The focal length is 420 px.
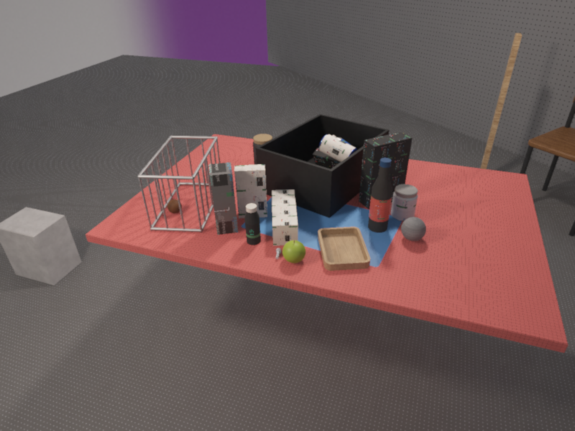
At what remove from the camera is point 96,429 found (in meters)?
1.543

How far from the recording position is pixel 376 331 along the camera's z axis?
1.907 m

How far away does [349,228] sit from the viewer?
128.2 cm

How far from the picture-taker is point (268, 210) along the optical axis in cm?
141.8

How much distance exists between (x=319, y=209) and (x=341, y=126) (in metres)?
0.438

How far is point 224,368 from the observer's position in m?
1.754

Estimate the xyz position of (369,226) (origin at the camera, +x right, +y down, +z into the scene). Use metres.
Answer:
(0.254, 0.034, 1.307)

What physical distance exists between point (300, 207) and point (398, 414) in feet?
2.835

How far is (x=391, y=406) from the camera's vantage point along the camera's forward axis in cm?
160.0

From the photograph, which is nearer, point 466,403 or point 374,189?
point 374,189

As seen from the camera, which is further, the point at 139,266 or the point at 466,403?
the point at 139,266

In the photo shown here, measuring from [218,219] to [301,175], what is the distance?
0.992ft

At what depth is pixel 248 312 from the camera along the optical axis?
2015 millimetres

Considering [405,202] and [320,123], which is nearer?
[405,202]

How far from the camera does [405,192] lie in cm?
130.2

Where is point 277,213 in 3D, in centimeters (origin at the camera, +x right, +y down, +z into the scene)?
(-2.9, -0.5, 126.4)

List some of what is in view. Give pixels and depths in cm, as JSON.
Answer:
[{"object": "box", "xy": [251, 188], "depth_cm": 132.0}, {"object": "tray", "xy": [343, 248], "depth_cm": 122.9}, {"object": "ball", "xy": [413, 228], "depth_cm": 121.6}, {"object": "bottle", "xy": [252, 225], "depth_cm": 121.6}]

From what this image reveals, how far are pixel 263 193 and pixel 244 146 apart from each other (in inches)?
23.22
